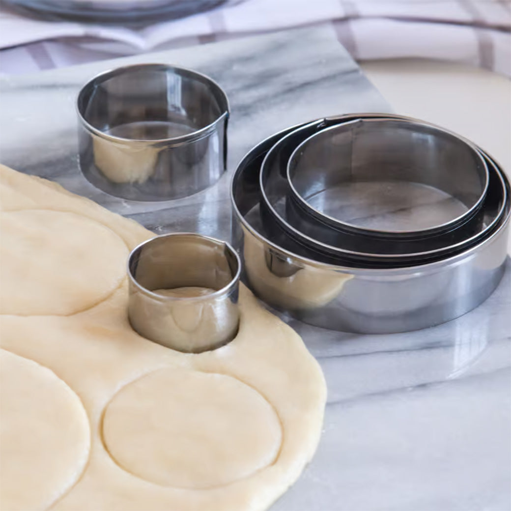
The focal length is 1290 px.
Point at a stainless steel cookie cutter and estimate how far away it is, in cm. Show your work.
Pixel: (361, 284)
Edge pixels: (235, 245), (493, 290)
Apparent size = √((493 − 235)² + (290 − 245)²) = 262 px
Physical size ≈ 8.4 cm
Distance from the camera = focal length × physical size ÷ apparent size = 1290 × 8.4 ÷ 262 = 41.4 cm
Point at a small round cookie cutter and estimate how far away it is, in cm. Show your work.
Pixel: (386, 179)
Edge pixels: (287, 173), (486, 183)
Apparent size = √((486 − 287)² + (183 − 173)²) = 199 px
Physical size ≈ 7.3 cm
Distance from the camera = focal length × physical size ÷ apparent size = 1290 × 7.3 ÷ 199 = 47.3 cm
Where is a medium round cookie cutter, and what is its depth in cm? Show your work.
Pixel: (349, 240)
Edge pixels: (261, 187), (468, 246)
Apparent size = √((468 − 261)² + (246 − 187)²) = 215 px
Physical size ≈ 7.2 cm
Distance from the camera = focal length × physical size ÷ apparent size = 1290 × 7.2 ÷ 215 = 43.2 cm
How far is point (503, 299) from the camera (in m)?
0.43
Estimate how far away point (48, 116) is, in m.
0.52
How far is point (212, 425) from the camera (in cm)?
37.8
